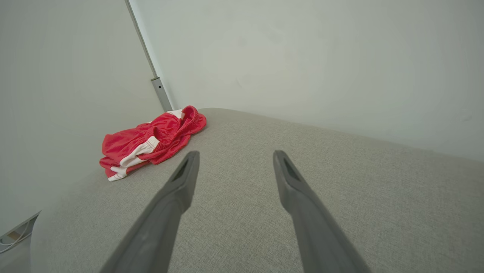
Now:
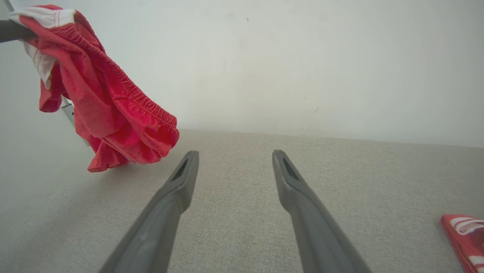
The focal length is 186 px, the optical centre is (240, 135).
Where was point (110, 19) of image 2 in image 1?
out of view
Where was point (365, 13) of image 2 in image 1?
out of view
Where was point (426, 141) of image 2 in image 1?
out of view
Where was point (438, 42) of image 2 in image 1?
out of view
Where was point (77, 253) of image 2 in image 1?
hidden
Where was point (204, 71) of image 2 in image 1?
[305, 49]
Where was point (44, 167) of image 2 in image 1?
hidden
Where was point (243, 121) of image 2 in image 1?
[342, 118]
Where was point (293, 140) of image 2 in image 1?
[445, 162]
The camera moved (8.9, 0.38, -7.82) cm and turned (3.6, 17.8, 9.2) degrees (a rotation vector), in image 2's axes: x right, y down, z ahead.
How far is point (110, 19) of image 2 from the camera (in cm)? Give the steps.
Match in image 1: out of view, so can't triangulate
Depth ~ 58.0 cm
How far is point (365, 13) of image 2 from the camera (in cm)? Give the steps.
Match in image 1: out of view, so can't triangulate
Depth ~ 37.5 cm
